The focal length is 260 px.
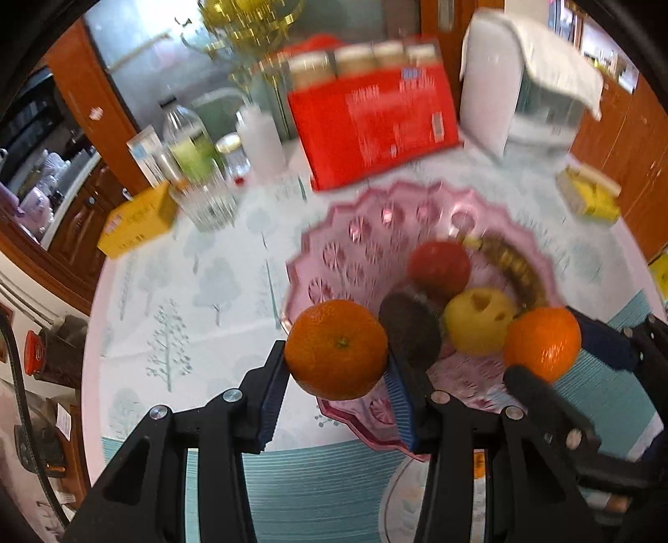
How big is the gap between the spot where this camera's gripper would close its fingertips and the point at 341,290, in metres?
0.13

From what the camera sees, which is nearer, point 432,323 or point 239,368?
point 432,323

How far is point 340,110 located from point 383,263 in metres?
0.21

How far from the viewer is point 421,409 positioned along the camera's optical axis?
0.07 metres

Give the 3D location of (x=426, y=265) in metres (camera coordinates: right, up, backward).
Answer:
(0.088, 0.016, -0.230)

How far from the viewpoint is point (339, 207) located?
0.26 metres

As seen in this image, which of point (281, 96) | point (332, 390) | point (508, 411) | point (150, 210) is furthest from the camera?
point (281, 96)

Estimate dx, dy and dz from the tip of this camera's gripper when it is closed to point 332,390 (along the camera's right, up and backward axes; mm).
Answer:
(0, -8, 34)

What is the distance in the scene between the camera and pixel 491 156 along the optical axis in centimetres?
38.2

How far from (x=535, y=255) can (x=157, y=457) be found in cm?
32.2

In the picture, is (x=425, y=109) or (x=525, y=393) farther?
(x=425, y=109)

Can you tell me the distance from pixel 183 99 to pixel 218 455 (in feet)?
1.87

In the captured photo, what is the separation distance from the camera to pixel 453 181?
35.7cm

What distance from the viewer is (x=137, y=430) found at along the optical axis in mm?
52

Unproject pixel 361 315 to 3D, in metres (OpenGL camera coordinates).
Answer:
(0.012, -0.014, -0.108)

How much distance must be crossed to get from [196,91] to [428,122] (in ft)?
1.43

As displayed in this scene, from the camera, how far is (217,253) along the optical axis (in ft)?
1.13

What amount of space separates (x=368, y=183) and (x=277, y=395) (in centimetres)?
34.9

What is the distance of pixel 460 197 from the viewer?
0.852 feet

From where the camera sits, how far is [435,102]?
310 millimetres

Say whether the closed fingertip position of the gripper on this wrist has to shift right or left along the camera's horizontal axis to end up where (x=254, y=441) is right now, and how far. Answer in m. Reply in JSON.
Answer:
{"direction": "left", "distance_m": 0.023}

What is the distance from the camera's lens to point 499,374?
19.2cm

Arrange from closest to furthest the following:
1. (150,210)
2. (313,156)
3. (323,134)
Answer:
1. (323,134)
2. (313,156)
3. (150,210)

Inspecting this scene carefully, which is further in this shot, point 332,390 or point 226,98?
point 226,98

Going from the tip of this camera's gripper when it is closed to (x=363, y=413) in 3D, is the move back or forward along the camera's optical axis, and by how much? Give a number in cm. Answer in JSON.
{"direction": "forward", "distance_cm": 4.5}

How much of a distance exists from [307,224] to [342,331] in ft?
0.88

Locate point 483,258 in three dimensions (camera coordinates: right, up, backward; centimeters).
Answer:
(15.5, 2.5, -23.0)
